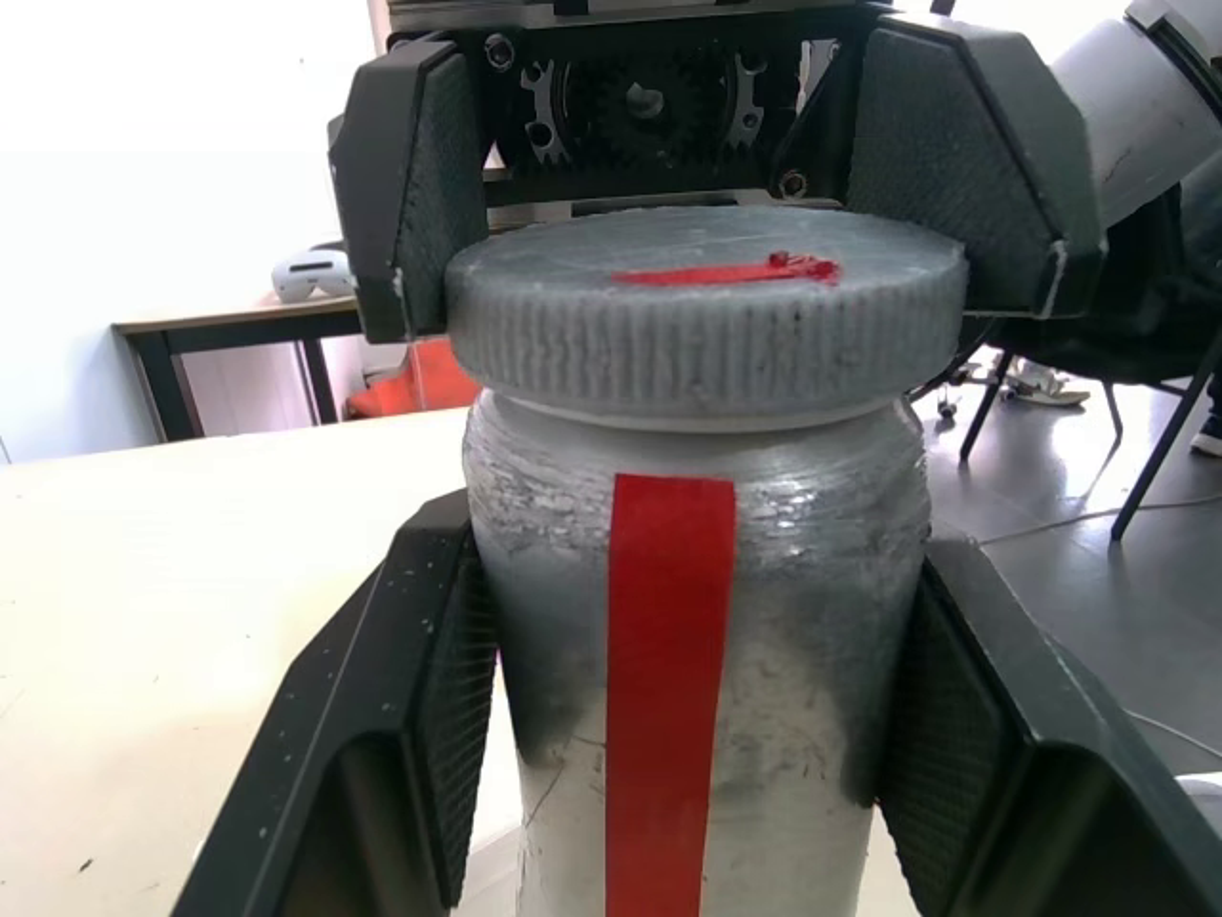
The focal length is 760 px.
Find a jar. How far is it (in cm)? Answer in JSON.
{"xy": [688, 707], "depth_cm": 6.6}
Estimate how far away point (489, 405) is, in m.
0.070
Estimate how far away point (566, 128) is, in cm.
12.3
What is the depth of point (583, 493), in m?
0.063
